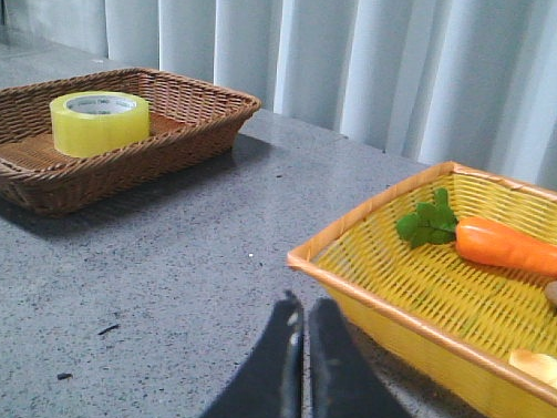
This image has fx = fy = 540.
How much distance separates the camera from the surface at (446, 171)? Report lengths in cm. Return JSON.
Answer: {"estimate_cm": 57.1}
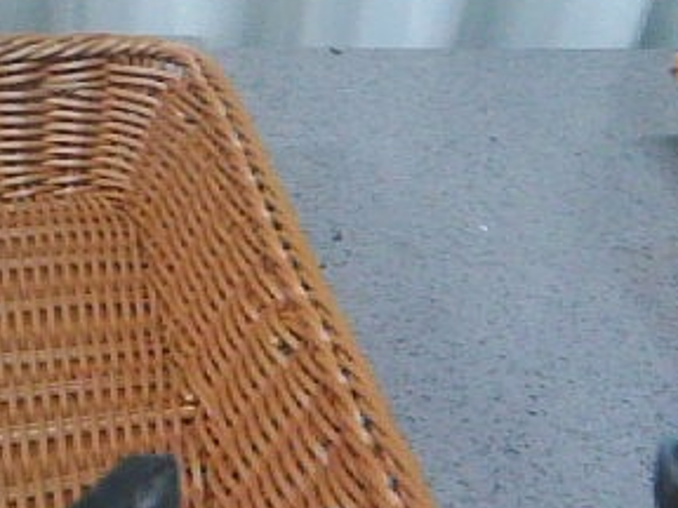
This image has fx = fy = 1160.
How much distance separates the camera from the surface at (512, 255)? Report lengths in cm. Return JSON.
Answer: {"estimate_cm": 50.5}
